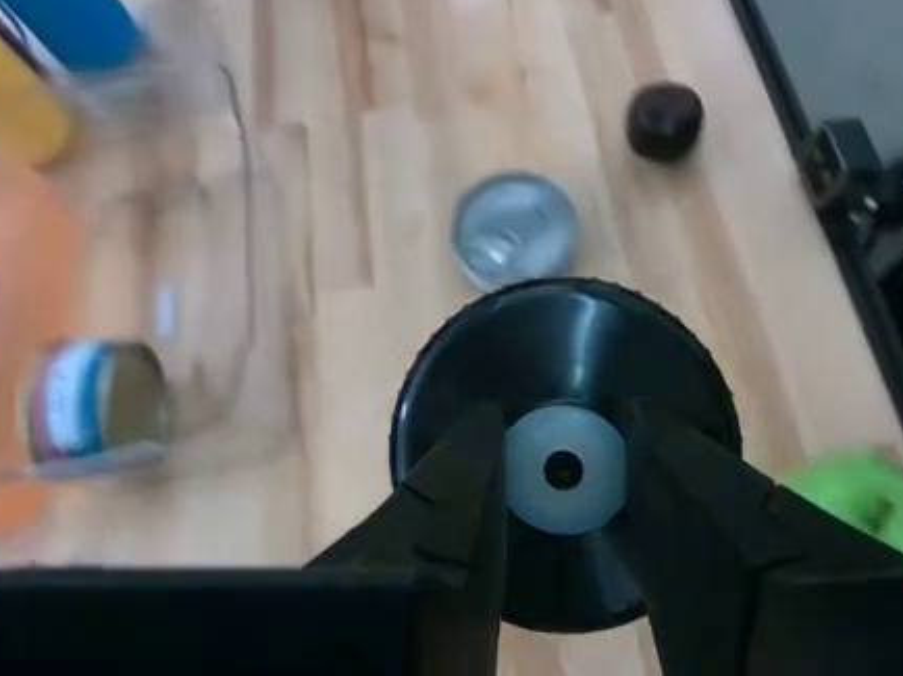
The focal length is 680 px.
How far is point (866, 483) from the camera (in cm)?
33.9
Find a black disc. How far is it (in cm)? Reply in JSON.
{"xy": [558, 342], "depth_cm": 11.9}
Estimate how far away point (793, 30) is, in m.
1.530
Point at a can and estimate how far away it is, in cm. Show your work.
Location: (517, 227)
Edge pixels: (454, 241), (574, 214)
Size in the image = sqrt((574 - 454)^2 + (241 - 214)^2) = 123 px
Physical size: about 8.3 cm
Depth = focal length * physical size / size in the image = 680 * 8.3 / 123 = 45.9 cm
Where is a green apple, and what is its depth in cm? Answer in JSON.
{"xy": [860, 487], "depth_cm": 33.9}
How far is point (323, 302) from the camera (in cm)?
47.6
